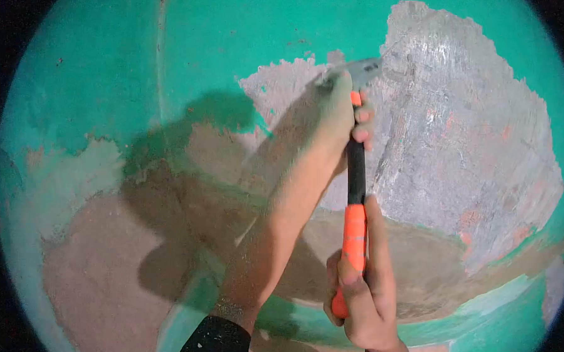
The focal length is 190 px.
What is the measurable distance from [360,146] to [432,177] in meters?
0.225

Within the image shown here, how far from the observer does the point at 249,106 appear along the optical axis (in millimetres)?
320

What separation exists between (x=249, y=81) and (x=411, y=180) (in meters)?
0.342

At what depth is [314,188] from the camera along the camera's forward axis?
217mm

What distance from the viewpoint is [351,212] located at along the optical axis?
0.173 meters

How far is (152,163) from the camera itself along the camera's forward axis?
0.389 meters

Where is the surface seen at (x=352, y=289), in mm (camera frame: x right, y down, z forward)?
(59, 96, 134)

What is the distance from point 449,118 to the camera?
0.221 m

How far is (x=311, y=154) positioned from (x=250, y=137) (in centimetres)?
18.7

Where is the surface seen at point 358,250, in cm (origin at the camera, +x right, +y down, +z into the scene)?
(7.1, 7.0, 16.0)

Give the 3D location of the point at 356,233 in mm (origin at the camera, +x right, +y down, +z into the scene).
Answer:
(70, 54, 165)

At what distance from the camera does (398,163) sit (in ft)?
0.978

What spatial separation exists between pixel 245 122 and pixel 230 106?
0.138ft

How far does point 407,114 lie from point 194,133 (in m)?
0.410

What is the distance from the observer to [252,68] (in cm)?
28.3

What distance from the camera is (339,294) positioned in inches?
5.68

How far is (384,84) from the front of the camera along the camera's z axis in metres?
0.239

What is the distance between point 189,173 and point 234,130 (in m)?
0.191
